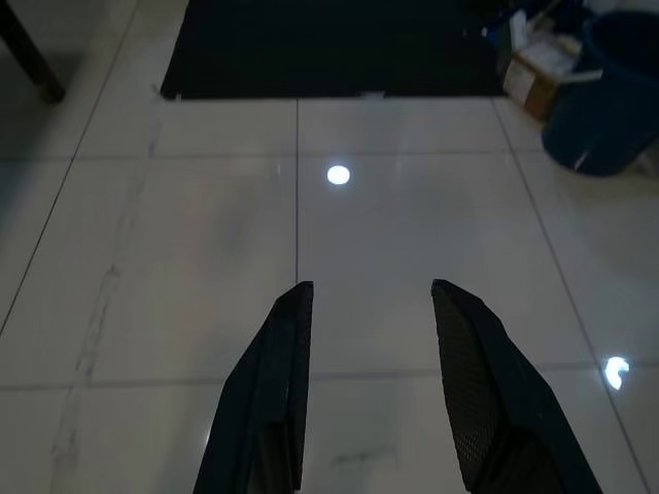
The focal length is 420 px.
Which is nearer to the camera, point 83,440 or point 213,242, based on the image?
point 83,440

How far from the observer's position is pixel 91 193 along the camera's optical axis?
0.971 metres

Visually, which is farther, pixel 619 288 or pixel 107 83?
pixel 107 83

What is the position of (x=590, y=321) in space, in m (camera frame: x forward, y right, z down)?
(0.824, 0.511, 0.158)

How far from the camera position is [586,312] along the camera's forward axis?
83.4cm

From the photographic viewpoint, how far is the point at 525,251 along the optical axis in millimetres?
902

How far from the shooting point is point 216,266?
0.872 metres

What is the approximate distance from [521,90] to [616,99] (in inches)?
12.37

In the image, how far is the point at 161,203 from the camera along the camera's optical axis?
95.7cm

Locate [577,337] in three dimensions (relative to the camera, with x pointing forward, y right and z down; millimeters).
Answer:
(809, 475, 184)

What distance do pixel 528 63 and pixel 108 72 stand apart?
45.99 inches

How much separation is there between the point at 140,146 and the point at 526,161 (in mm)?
968

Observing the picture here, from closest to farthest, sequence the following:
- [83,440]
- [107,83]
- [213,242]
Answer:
[83,440], [213,242], [107,83]

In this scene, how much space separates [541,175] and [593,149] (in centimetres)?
11.9

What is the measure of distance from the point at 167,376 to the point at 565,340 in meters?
0.750

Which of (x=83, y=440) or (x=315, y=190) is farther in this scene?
(x=315, y=190)

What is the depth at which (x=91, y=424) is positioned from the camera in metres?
0.713

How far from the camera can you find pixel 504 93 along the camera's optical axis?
1194mm

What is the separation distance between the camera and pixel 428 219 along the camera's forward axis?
0.942 metres

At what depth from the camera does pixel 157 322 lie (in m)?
0.808

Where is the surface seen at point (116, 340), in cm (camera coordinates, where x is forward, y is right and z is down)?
(79.1, -40.4, 18.6)

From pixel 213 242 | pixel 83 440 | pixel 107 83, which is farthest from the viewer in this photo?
pixel 107 83

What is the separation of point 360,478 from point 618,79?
2.922ft
